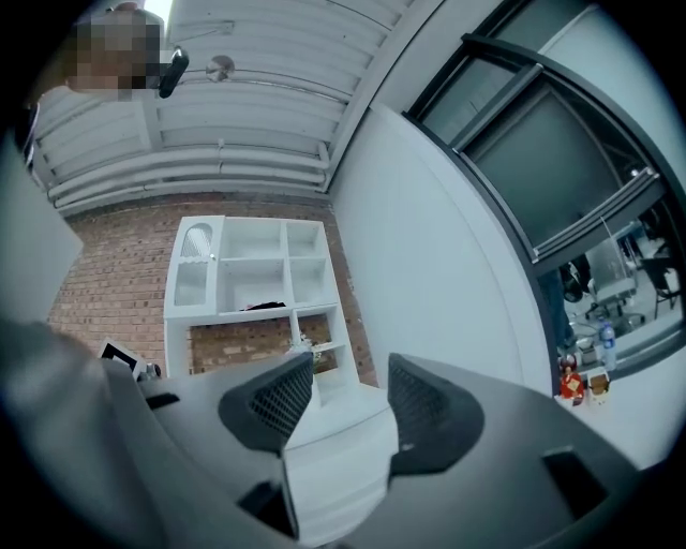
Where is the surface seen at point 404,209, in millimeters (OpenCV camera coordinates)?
(352, -381, 894)

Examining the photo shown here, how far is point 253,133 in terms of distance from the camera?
42.95 inches

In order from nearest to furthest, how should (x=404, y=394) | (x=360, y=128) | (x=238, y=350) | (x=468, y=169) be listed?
(x=404, y=394) < (x=468, y=169) < (x=238, y=350) < (x=360, y=128)

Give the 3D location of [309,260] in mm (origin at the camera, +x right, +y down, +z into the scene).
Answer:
(-236, -90, 1044)

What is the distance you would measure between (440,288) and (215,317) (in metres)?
1.14

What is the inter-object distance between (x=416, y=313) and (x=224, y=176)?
5.986 ft

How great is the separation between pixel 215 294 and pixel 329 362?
838 millimetres

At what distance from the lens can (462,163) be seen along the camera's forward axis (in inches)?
28.60

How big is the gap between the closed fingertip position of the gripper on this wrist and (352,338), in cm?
120.3

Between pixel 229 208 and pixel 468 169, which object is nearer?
pixel 468 169

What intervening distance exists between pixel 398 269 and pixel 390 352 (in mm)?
565

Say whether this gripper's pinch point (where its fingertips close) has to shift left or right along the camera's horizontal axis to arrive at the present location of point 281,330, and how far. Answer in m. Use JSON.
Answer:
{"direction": "left", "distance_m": 0.428}

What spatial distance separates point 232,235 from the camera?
994 millimetres

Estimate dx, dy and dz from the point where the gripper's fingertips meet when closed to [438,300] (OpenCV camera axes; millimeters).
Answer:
(471, 82, 626)

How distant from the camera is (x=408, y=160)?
82.1cm

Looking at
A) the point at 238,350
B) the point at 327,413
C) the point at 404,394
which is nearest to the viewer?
the point at 404,394

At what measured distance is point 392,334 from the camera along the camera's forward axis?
1.01 m

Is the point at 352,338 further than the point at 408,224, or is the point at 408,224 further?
the point at 352,338

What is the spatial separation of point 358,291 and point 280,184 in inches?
48.25

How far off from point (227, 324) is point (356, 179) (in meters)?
1.50

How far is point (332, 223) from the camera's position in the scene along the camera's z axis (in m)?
1.63

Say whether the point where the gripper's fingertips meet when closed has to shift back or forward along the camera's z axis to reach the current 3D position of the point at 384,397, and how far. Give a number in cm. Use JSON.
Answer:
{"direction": "forward", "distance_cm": 47.3}

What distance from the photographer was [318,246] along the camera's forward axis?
3.948ft

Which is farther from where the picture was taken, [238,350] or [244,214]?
[244,214]

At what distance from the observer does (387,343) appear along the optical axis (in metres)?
1.05

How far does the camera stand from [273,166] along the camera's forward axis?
122.2cm

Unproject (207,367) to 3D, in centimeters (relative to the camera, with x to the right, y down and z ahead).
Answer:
(-84.7, 57.5, 73.2)
